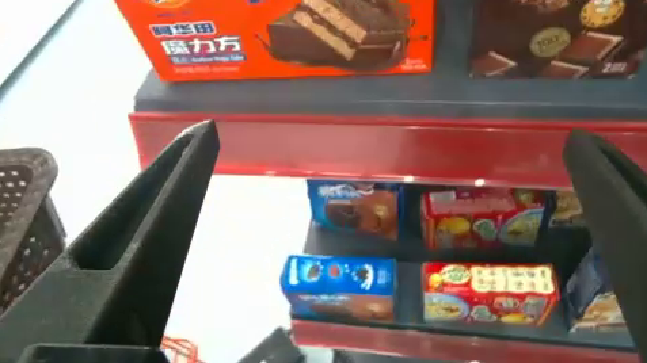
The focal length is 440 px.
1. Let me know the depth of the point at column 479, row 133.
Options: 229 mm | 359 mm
229 mm
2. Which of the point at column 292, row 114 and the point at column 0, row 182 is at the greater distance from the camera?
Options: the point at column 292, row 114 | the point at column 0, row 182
the point at column 0, row 182
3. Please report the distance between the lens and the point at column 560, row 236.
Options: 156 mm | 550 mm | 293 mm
550 mm
